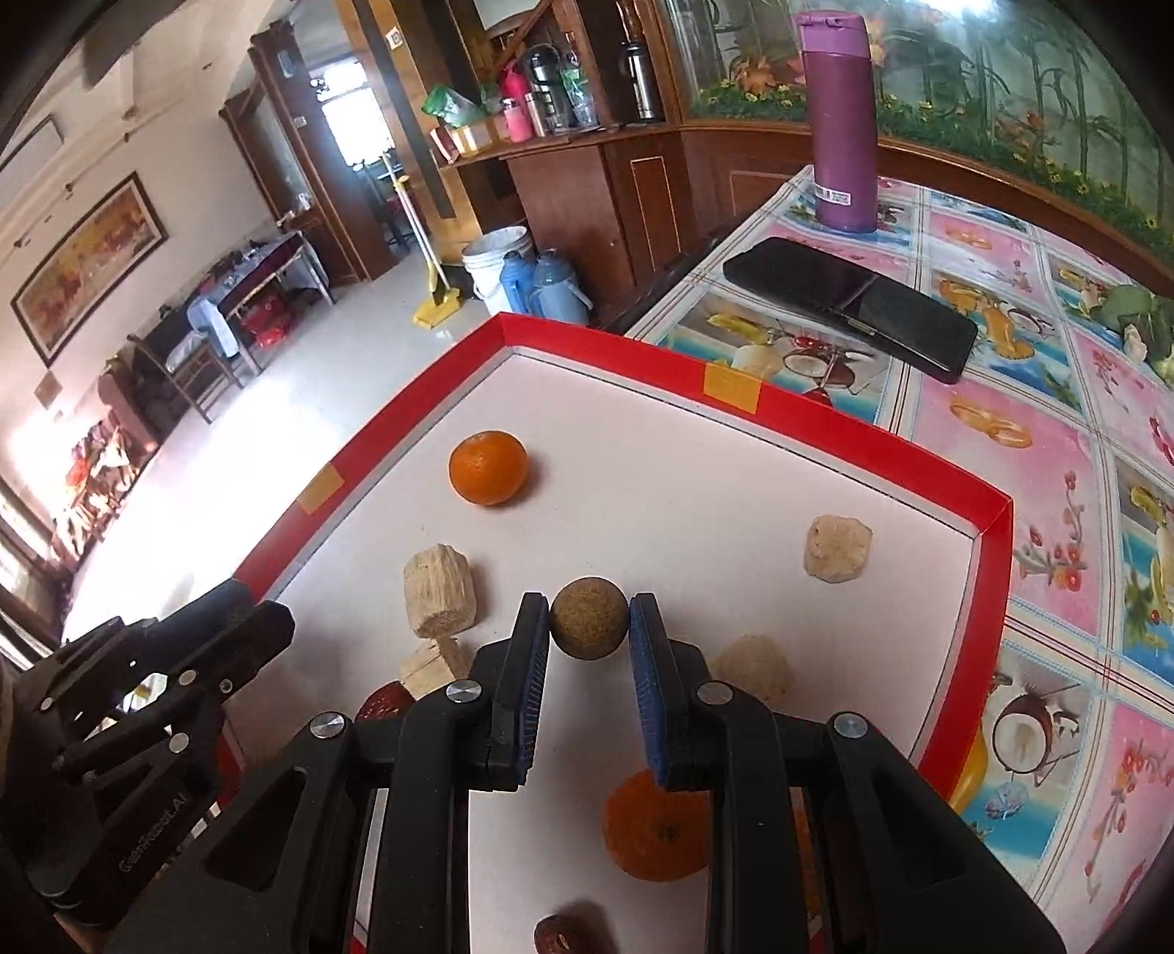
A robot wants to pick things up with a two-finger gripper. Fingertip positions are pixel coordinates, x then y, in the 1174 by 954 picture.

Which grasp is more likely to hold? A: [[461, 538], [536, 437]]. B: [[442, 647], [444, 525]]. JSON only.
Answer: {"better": "A", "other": "misses"}

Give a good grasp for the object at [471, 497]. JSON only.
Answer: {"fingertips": [[442, 503], [555, 459]]}

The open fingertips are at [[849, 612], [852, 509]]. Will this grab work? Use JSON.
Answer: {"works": true}

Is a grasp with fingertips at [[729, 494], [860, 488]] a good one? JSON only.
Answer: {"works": false, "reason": "misses"}

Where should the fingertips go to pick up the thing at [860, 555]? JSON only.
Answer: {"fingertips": [[831, 609], [836, 506]]}

